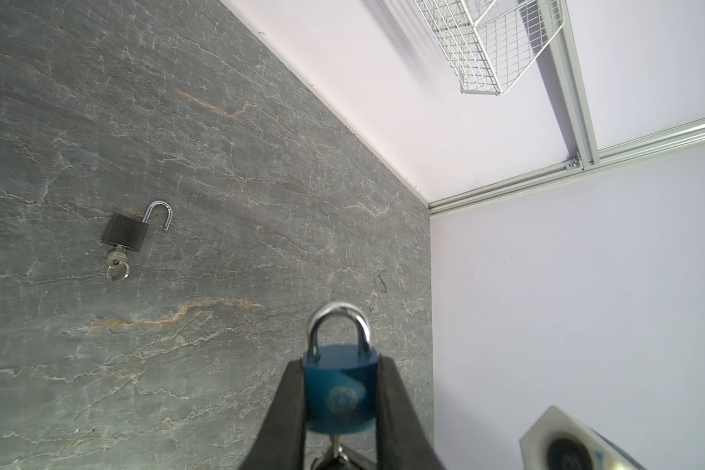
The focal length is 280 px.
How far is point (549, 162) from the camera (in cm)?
69.5
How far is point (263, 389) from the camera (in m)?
0.36
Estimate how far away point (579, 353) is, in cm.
55.2
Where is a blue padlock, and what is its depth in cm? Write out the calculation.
Location: (341, 369)
Opposite edges: (340, 302), (340, 434)
Span in pixels = 434 - 302 = 132 px
Physical span ~ 4.0 cm
Distance from the camera = focal length * physical span / span in pixels = 280 * 4.0 / 132 = 8.5 cm
